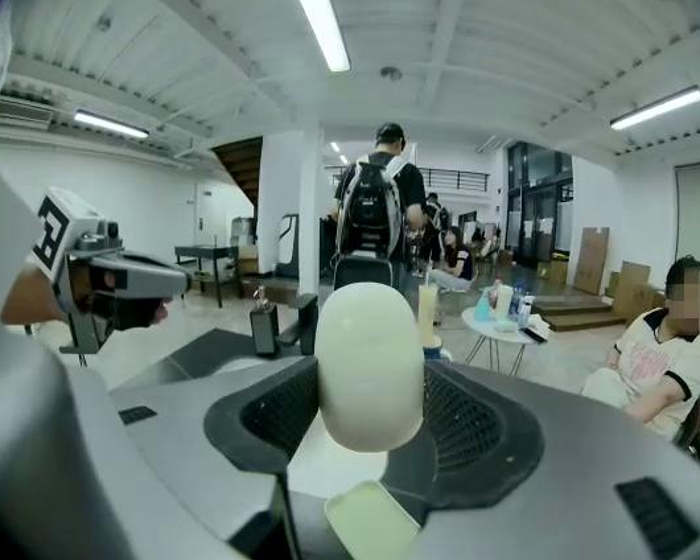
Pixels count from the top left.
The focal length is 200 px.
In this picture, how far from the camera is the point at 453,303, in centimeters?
Roughly 253.3 centimeters.
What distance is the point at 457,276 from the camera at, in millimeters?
Roughly 2094 millimeters.
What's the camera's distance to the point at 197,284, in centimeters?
Roughly 337.3 centimeters.
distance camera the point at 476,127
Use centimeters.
Roughly 195.2 centimeters.
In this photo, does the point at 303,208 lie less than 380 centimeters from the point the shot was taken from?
Yep.
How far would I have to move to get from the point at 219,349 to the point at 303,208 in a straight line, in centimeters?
Roughly 242.6 centimeters.
